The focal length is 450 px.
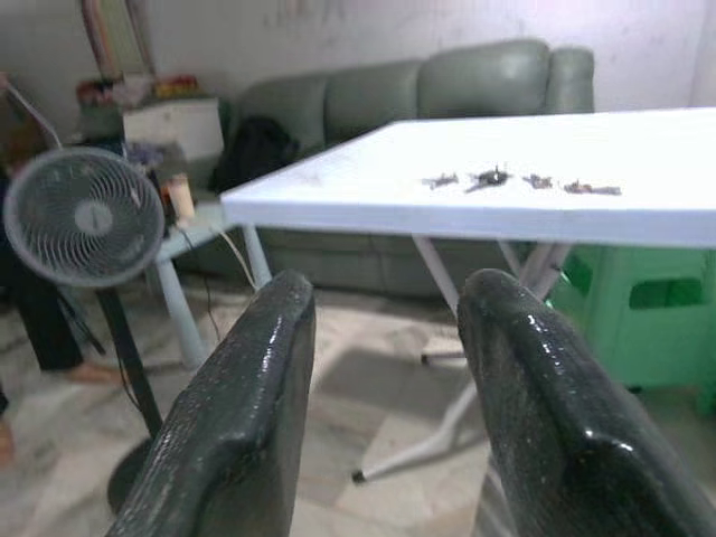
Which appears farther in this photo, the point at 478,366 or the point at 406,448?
the point at 406,448

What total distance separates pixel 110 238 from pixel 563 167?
0.798m

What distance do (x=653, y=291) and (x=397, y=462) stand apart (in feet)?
2.339

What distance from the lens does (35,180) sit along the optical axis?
2.591 ft

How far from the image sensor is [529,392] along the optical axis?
0.213ft

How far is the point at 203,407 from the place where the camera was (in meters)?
0.059

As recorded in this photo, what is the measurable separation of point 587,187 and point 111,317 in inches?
37.21

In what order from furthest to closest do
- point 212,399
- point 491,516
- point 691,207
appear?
point 491,516 → point 691,207 → point 212,399

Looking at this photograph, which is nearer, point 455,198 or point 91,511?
point 455,198

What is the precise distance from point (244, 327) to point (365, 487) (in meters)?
1.053

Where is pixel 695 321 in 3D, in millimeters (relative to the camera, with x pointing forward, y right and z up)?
(982, 740, -119)

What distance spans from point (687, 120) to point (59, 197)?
116.1cm

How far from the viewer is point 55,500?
1084 mm

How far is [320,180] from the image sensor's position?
756 millimetres

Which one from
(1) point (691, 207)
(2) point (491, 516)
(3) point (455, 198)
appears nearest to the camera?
(1) point (691, 207)

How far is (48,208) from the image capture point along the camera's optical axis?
2.622 feet

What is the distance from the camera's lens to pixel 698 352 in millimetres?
1005

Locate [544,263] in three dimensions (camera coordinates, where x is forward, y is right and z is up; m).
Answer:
(0.744, 0.309, 0.005)

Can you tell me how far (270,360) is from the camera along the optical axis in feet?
0.215

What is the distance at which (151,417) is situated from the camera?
41.89 inches

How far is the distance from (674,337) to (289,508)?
1178 mm

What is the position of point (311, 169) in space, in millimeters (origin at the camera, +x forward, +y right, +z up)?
(837, -83, 180)
